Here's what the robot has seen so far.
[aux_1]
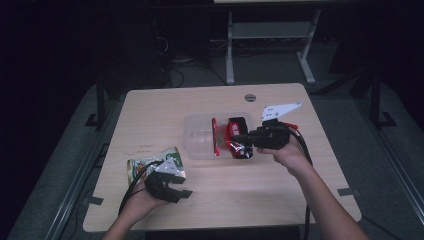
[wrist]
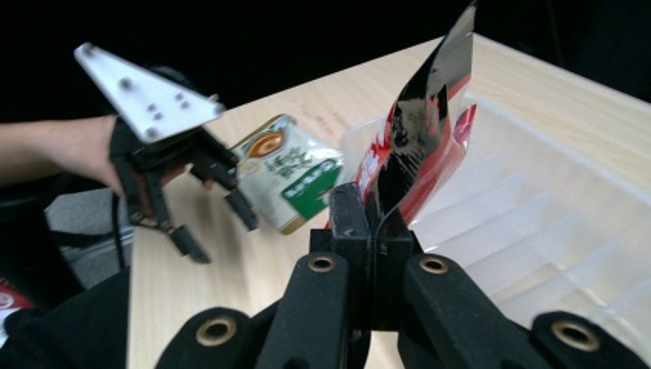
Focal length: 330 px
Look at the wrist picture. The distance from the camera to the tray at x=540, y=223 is 256 mm.
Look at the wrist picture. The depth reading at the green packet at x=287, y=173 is 388 mm.
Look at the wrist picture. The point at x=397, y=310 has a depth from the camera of 78 mm.
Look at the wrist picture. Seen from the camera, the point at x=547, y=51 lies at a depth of 1279 mm.
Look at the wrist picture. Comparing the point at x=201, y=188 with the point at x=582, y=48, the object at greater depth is the point at x=582, y=48.
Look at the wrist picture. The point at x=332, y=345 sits 49 mm from the camera.
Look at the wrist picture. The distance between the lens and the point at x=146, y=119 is 225 mm.
